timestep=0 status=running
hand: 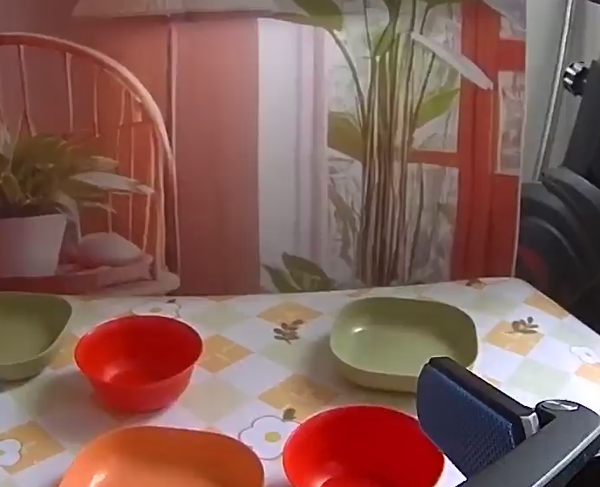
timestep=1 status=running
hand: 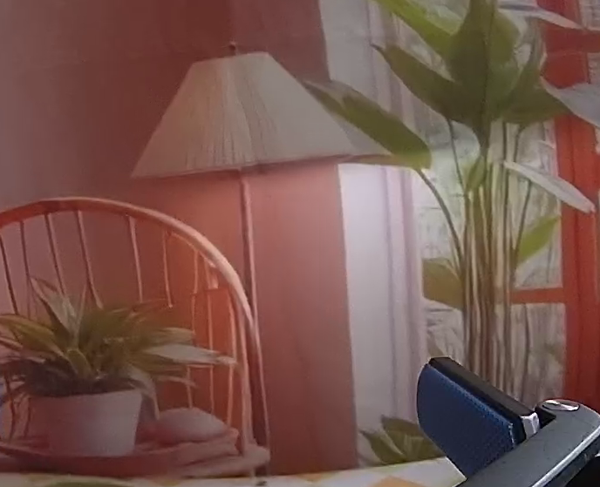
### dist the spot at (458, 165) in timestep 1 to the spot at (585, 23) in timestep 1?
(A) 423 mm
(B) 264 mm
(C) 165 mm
B

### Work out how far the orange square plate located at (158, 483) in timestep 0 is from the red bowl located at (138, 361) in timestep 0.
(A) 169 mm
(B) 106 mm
A

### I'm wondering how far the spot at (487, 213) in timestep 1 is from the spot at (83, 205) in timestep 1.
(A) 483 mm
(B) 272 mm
A

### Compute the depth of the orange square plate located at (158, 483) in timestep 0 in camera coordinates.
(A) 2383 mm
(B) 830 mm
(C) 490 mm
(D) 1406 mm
C

